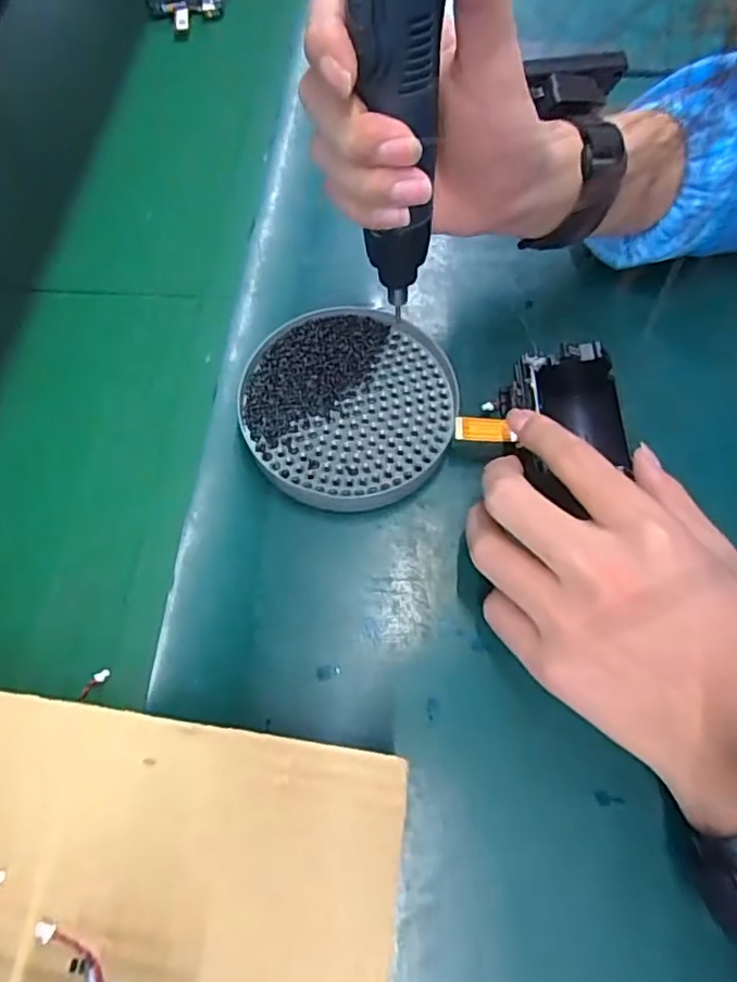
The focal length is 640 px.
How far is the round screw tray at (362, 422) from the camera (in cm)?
34.6
